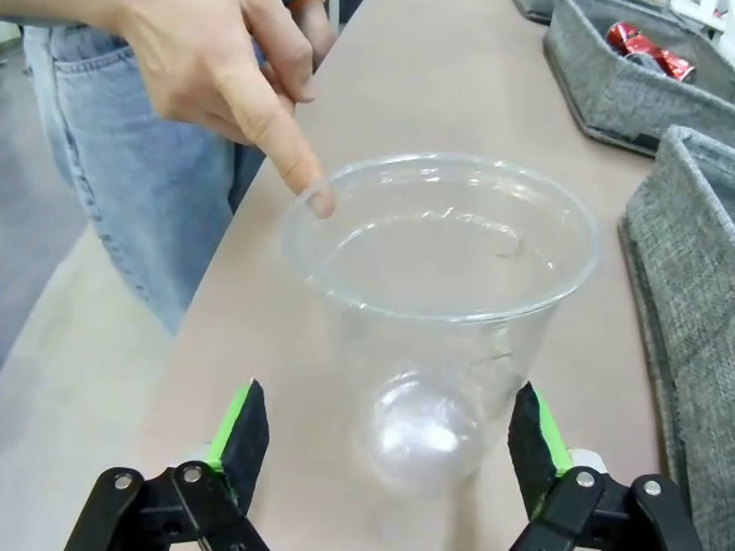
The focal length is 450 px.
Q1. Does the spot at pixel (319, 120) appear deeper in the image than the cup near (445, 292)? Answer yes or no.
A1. Yes.

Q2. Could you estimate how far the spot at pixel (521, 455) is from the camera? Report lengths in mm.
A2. 124 mm or so.

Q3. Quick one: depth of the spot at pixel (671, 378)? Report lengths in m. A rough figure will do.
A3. It's 0.19 m away.

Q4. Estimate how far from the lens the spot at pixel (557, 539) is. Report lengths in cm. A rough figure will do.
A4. Maybe 8 cm.

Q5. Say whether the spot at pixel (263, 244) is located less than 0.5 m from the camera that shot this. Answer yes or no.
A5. Yes.

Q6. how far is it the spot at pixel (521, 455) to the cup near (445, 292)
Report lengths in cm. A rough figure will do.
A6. The distance is about 13 cm.

